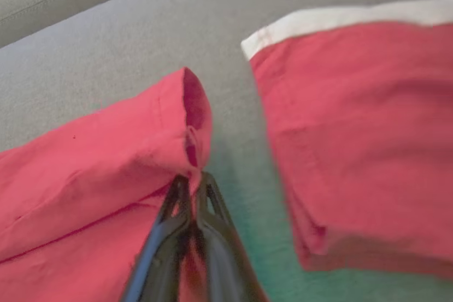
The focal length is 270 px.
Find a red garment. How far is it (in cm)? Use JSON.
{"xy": [400, 100], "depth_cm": 12.8}
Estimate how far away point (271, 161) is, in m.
0.17
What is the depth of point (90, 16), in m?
0.30
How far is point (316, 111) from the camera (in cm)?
14.3
